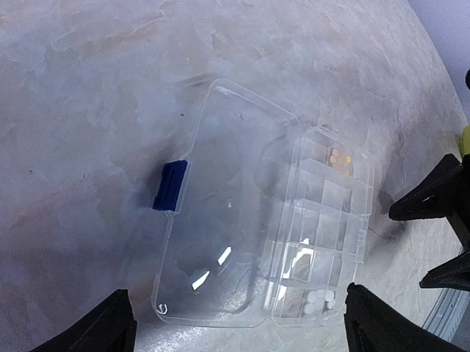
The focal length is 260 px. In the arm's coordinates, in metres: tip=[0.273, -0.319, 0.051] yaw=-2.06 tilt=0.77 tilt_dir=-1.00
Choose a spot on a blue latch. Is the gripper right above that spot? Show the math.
Blue latch: at (173, 171)
Where the gripper would land: (204, 283)
Offset right in the picture: about -0.020 m
Offset up in the picture: about 0.059 m
Picture right, in the arm's axes = (cos(yaw), sin(yaw)) = (cos(-2.06), sin(-2.06)) = (-0.470, -0.883)
Picture up, in the arm's axes = (-sin(yaw), cos(yaw)) = (0.883, -0.470)
Move = offset right * picture right + offset up * picture up = -0.020 * (-0.470, -0.883) + 0.059 * (0.883, -0.470) = (0.061, -0.010) m
Goal = tip + move = (0.273, -0.319) + (0.061, -0.010) = (0.334, -0.329) m
Distance to move = sqrt(0.061^2 + (-0.010)^2) = 0.062 m
Lined up (within 0.02 m)? 0.062 >= 0.02, so no
